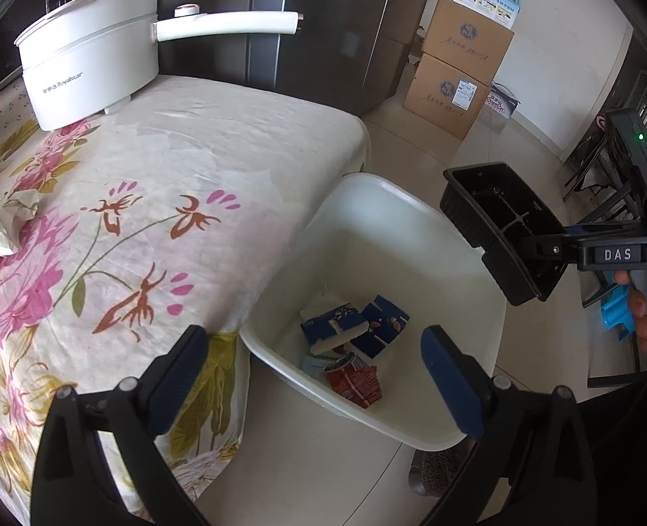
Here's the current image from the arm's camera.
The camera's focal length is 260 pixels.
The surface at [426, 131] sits 928 mm from the camera.
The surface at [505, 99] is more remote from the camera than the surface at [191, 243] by 1265 mm.
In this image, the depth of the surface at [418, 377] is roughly 326 mm.
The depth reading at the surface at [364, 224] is 327 mm.
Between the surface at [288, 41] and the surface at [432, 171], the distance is 626 mm.
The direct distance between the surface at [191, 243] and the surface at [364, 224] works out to 231 mm.
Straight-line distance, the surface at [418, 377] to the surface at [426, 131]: 968 mm.
